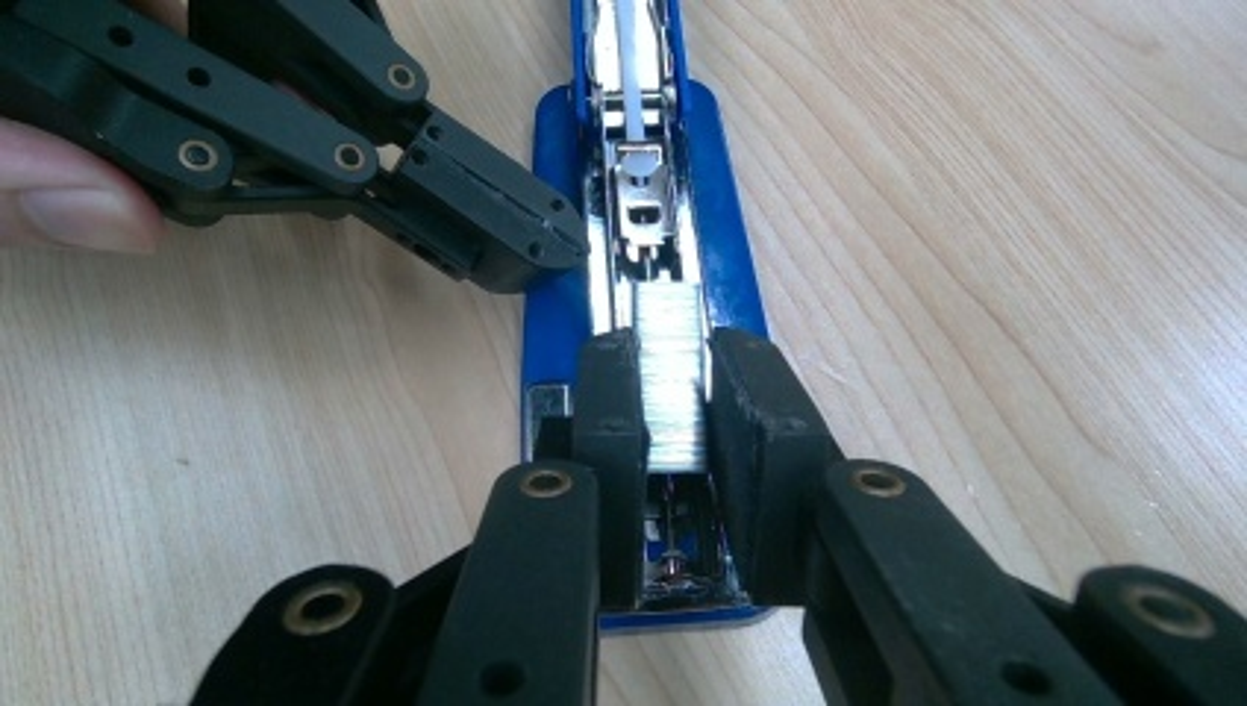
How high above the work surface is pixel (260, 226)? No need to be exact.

0.00 metres

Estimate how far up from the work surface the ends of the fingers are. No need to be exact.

0.04 metres

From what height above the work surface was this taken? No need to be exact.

0.14 metres

